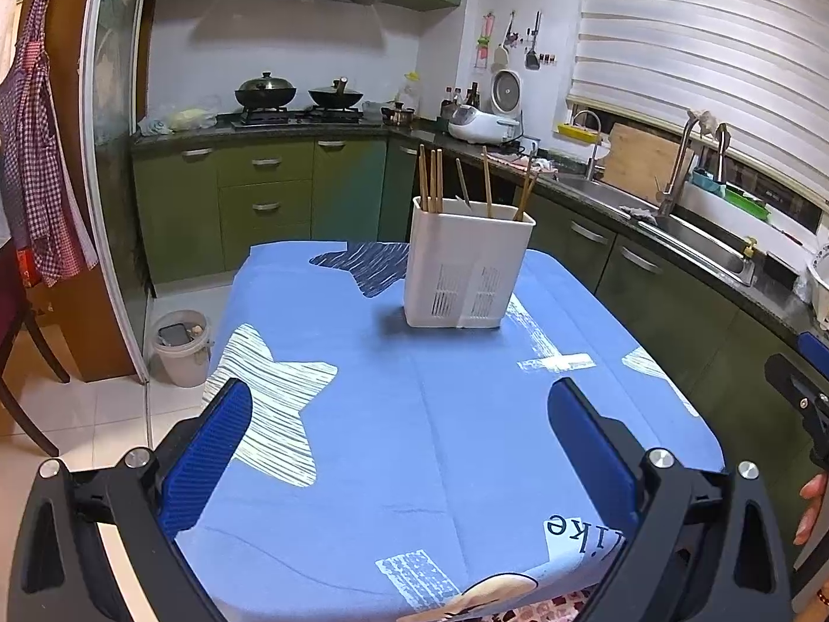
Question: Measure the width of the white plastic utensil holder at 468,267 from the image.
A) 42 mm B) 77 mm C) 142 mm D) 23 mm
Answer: C

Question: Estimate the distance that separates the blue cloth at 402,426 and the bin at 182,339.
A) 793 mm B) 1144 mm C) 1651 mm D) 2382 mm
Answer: B

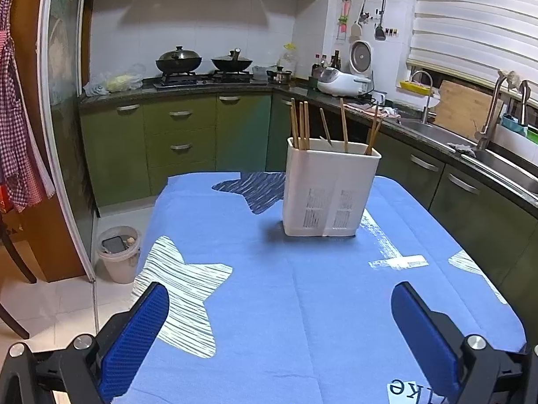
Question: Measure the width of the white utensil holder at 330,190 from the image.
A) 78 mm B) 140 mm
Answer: B

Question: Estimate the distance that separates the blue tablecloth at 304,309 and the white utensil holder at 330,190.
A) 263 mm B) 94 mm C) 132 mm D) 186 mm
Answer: D

